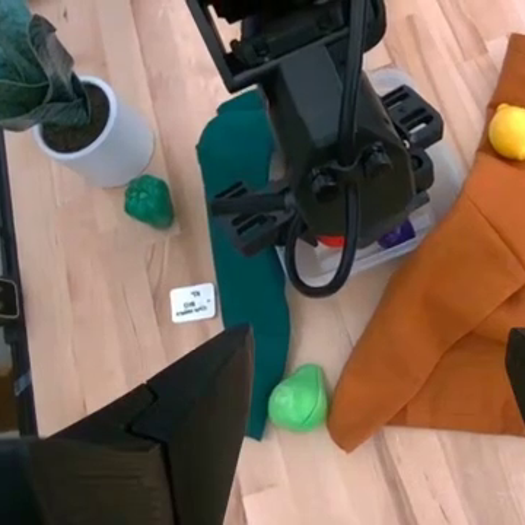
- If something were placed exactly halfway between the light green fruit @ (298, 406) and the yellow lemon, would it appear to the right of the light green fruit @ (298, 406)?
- yes
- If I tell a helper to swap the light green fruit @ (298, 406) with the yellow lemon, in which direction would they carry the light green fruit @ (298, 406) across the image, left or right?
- right
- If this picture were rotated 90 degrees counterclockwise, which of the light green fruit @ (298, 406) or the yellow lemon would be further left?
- the yellow lemon
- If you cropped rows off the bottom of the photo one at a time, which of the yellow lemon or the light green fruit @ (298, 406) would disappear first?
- the light green fruit
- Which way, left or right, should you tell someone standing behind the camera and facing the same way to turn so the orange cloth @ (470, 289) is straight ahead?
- right
